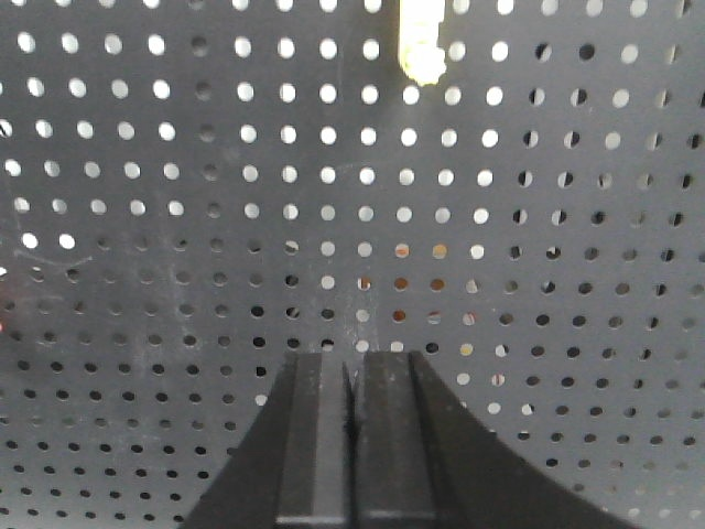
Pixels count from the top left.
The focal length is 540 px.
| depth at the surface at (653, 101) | 21 centimeters |
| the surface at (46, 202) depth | 23 centimeters |
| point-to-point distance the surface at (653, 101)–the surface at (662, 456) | 17 centimeters |
